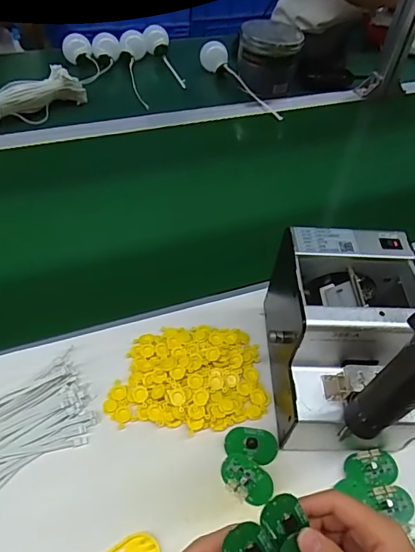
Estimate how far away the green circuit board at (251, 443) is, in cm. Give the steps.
Endpoints: (225, 436), (277, 452)
Real size ≈ 5.5 cm
Size in the image = √((277 - 225)² + (452 - 436)²) = 54 px
Focal length ≈ 440 px
Depth = focal length × real size / size in the image = 440 × 5.5 / 54 = 44.8 cm
